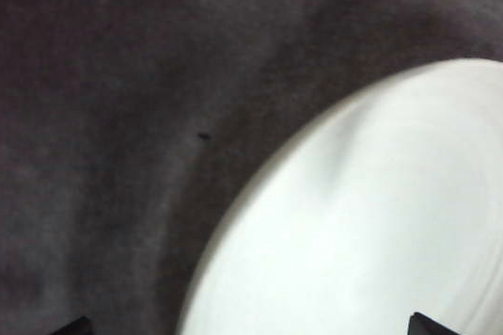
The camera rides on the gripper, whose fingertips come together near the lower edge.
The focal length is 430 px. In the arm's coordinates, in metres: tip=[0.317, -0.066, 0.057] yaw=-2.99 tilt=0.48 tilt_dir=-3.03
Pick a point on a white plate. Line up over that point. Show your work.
White plate: at (368, 271)
Where the gripper would land: (213, 279)
Offset right in the image ≈ 0.076 m
Offset up in the image ≈ -0.019 m
Image right, in the arm's axes = (cos(yaw), sin(yaw)) = (cos(-2.99), sin(-2.99)) = (-0.989, -0.151)
Image up, in the arm's axes = (-sin(yaw), cos(yaw)) = (0.151, -0.989)
Move = offset right * image right + offset up * image up = 0.076 * (-0.989, -0.151) + (-0.019) * (0.151, -0.989) = (-0.078, 0.007) m
Goal = tip + move = (0.317, -0.066) + (-0.078, 0.007) = (0.239, -0.059) m
Length of the move = sqrt((-0.078)^2 + 0.007^2) = 0.078 m
Lined up before moving (within 0.02 m)? 0.078 >= 0.02, so no
